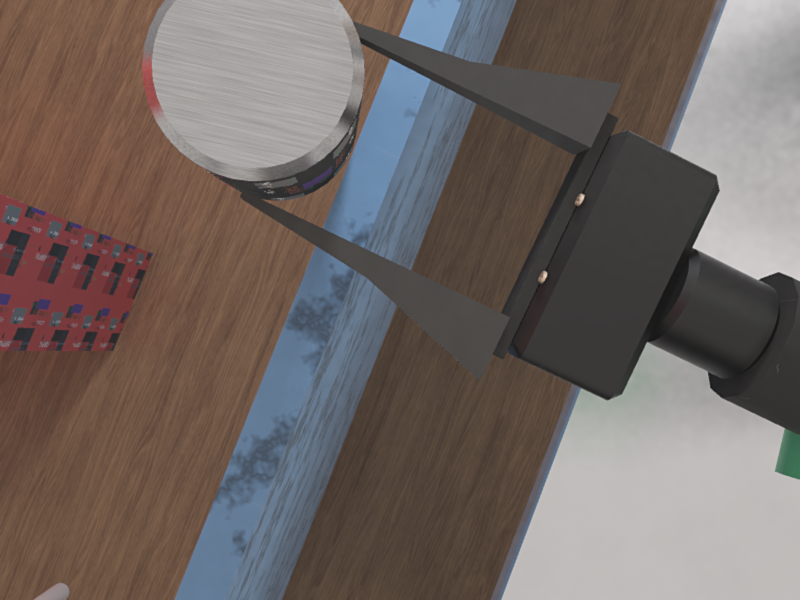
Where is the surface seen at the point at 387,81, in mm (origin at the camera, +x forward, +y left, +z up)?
(372, 6, 96)

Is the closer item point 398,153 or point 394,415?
point 398,153

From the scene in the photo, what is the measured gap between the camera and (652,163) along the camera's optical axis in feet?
1.093

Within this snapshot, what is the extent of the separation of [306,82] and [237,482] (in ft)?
0.576

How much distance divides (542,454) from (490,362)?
16.6 cm

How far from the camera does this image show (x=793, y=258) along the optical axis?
0.663 meters

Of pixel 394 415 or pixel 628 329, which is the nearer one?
pixel 628 329

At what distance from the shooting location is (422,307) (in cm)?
33.4

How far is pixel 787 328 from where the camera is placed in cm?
32.9

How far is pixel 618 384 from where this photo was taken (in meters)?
0.337

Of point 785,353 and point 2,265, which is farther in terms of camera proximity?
point 2,265

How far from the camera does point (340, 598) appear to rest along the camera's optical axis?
1.316 metres

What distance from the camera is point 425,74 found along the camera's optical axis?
34.1cm

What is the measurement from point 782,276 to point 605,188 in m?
0.087

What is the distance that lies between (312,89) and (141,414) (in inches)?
45.11

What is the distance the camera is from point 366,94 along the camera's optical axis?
1363mm

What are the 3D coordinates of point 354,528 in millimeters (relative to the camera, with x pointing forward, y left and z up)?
(1322, 71, -358)

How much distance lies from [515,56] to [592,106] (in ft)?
3.568

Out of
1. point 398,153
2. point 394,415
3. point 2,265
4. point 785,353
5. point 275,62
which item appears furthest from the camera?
point 394,415

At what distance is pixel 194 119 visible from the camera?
0.279 meters

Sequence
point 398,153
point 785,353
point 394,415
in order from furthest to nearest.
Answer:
1. point 394,415
2. point 398,153
3. point 785,353

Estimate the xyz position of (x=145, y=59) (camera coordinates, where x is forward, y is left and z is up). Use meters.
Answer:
(0.279, 0.084, 0.080)

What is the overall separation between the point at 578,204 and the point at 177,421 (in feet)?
3.634
